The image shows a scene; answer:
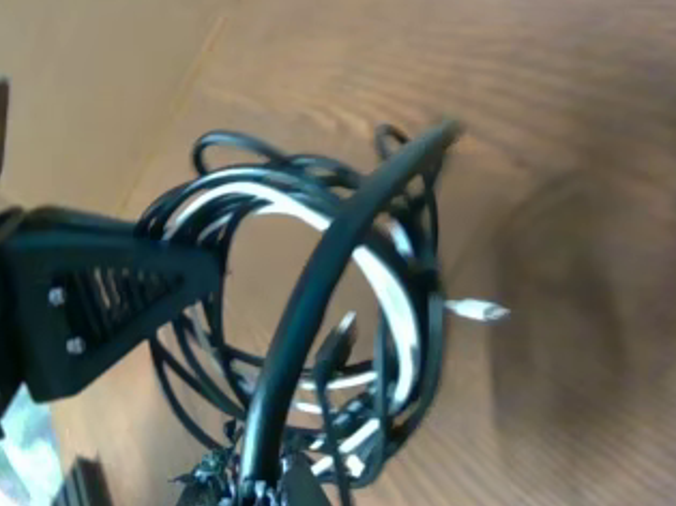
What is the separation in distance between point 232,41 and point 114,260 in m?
0.690

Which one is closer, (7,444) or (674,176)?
(674,176)

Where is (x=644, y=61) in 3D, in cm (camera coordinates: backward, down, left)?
(-36.1, -9.2, -14.5)

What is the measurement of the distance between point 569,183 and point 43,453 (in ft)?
3.089

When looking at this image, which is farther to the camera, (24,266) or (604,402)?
(604,402)

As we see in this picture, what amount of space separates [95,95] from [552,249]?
0.732m

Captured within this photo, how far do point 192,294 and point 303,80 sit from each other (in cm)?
43.9

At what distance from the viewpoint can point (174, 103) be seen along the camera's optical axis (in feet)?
3.150

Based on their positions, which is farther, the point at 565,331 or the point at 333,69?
the point at 333,69

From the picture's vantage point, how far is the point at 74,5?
2.822 feet

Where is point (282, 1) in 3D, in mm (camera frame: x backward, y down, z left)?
(-804, -290, 66)

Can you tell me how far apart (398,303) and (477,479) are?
0.130 metres

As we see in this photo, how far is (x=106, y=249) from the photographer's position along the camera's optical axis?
0.249 metres

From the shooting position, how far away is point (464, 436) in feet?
1.125

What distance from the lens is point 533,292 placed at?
1.147 feet

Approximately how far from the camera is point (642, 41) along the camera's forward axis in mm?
368

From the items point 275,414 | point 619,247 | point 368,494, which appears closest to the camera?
point 275,414

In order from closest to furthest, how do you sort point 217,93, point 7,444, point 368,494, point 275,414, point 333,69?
point 275,414
point 368,494
point 333,69
point 217,93
point 7,444

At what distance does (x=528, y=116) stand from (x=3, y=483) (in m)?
0.971

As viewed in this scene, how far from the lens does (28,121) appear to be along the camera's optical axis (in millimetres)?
878

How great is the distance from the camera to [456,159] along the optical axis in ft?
1.443

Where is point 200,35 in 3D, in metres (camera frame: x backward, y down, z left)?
(-0.950, -0.302, 0.191)

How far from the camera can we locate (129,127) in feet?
3.088
